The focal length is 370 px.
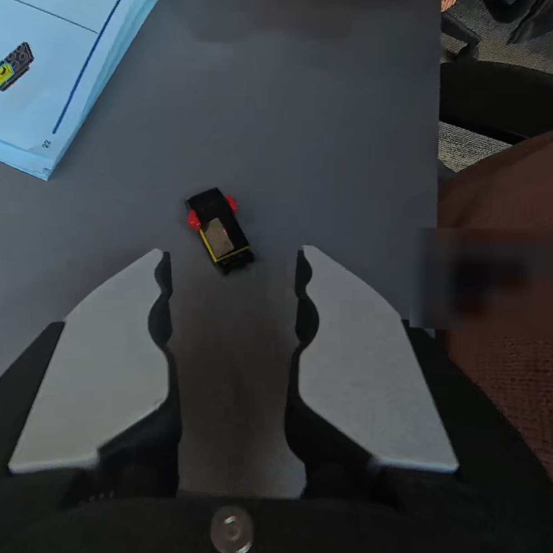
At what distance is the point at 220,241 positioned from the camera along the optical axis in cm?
15.9

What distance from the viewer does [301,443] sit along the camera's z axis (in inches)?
2.90

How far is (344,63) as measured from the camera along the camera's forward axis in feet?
0.706

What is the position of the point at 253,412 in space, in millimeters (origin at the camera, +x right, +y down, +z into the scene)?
(-11, 57, 155)

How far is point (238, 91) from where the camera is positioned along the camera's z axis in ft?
0.629

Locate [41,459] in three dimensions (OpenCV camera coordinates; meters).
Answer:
(-0.040, 0.031, 0.057)

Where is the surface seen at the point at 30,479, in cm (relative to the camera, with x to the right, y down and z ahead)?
(-4.0, 3.3, 5.4)

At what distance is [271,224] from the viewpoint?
178 mm

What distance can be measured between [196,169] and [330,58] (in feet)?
0.351

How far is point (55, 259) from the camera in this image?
14.7cm

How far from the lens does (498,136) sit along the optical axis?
0.410 meters

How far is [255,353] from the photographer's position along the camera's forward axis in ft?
0.528

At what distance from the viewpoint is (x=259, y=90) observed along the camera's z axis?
196 millimetres
